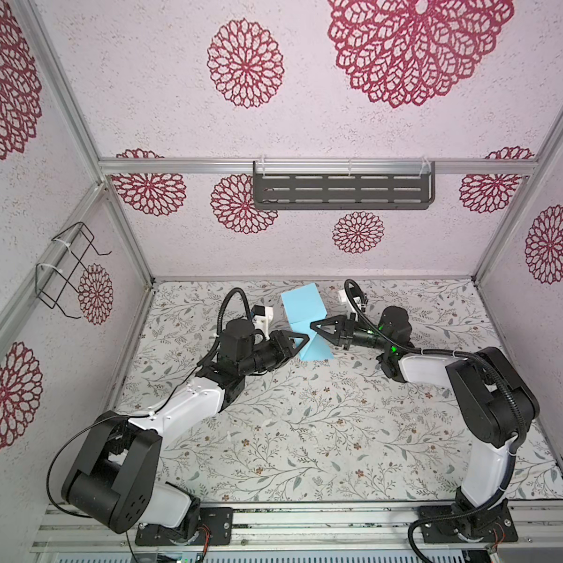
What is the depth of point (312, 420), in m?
0.92
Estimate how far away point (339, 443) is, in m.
0.88
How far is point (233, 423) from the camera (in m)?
0.91
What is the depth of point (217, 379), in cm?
64.3
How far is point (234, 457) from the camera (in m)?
0.85
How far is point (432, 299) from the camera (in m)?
1.19
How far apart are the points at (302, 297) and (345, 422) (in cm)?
34.4
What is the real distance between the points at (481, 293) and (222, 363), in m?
1.01
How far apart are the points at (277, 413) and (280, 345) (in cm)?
27.4
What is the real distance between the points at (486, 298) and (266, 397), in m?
0.87
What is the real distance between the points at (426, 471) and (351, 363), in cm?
33.2
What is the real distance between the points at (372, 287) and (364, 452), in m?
0.57
